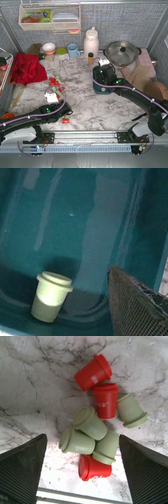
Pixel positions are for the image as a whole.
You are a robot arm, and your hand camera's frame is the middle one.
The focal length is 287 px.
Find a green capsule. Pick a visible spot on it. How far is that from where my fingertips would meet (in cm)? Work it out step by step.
Where the fingertips would meet: pixel (39, 275), depth ≈ 14.9 cm
Green capsule: pixel (49, 297), depth ≈ 26.7 cm
Forward = object depth - fingertip depth = 26.7 - 14.9 = 11.8 cm
Right of the fingertips ≈ 0.5 cm
Down from the fingertips ≈ 3.5 cm
Distance = sqrt(forward^2 + right^2 + down^2) = sqrt(11.8^2 + 0.5^2 + 3.5^2) = 12.3 cm
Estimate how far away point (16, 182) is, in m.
0.30
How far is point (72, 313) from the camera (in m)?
0.29
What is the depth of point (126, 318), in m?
0.11
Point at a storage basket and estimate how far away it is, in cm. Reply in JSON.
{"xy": [99, 204], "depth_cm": 30.7}
